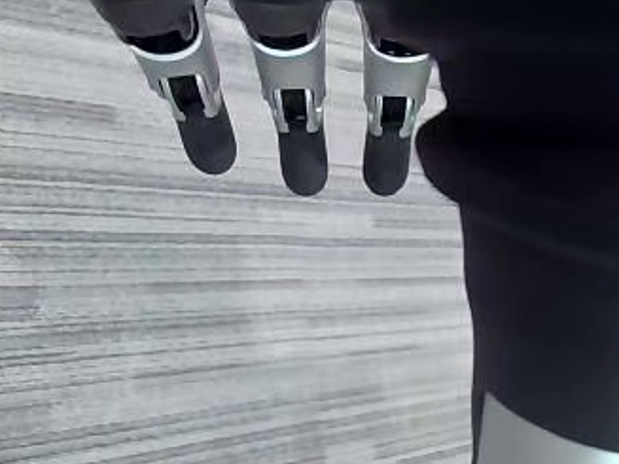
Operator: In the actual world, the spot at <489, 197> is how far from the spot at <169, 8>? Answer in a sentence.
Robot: Measured in 3D, the distance from the spot at <489, 197> to the spot at <169, 8> is 2.7 inches.
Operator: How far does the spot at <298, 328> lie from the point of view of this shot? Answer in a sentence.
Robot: The z-distance from the camera to the spot at <298, 328> is 27.3 inches.
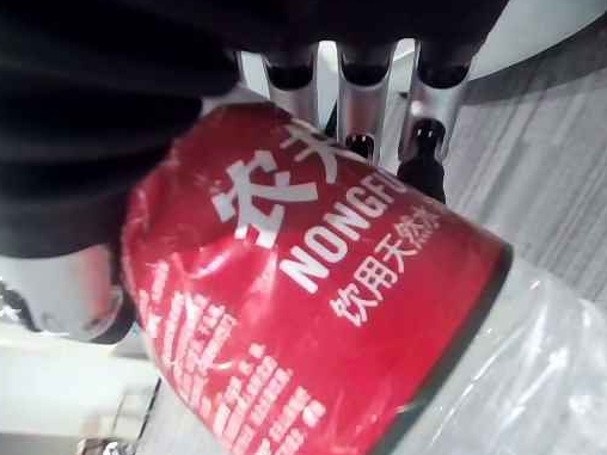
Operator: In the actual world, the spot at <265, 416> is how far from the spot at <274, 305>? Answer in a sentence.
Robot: Measured in 3D, the distance from the spot at <265, 416> to the spot at <274, 305> is 0.9 inches.
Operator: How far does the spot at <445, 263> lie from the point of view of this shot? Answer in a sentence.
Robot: The z-distance from the camera to the spot at <445, 263> is 2.8 inches.
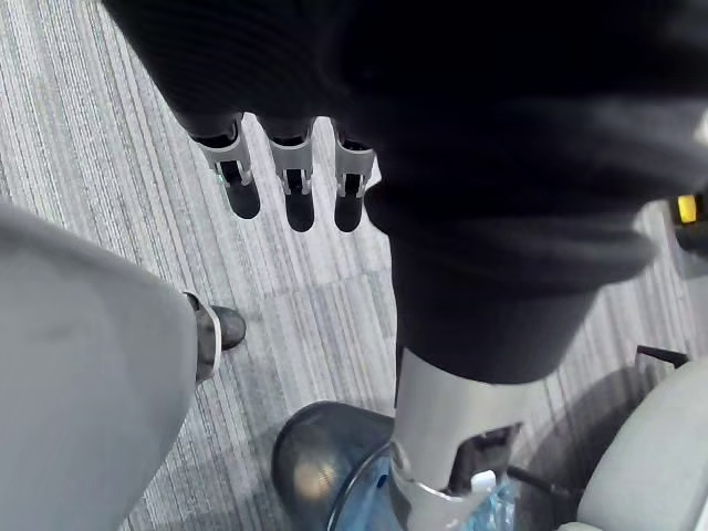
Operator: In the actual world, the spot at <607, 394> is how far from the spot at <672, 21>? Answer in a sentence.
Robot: Measured in 3D, the distance from the spot at <607, 394> to the spot at <672, 21> is 44.6 inches.
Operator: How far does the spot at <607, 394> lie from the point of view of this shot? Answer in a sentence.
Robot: The z-distance from the camera to the spot at <607, 394> is 36.2 inches.
